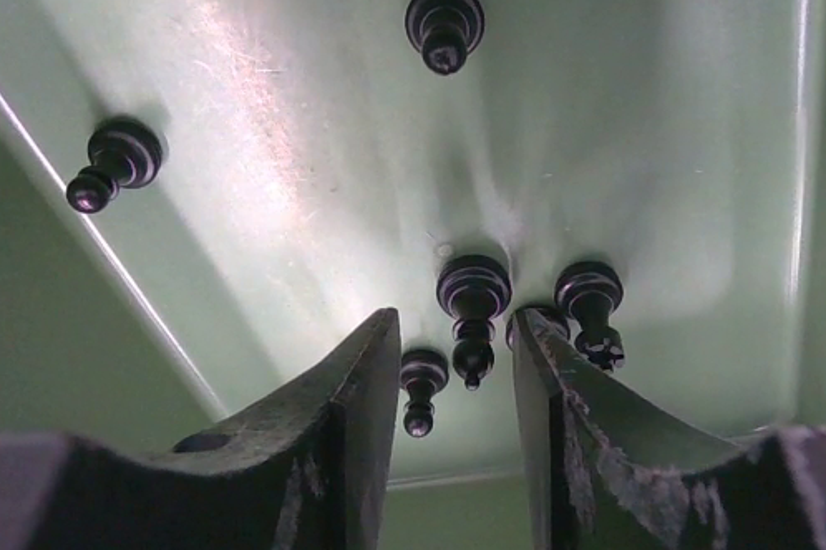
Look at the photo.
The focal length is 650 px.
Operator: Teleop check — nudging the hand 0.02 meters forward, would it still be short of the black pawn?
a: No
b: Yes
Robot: a
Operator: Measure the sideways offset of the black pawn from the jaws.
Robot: 0.009 meters to the left
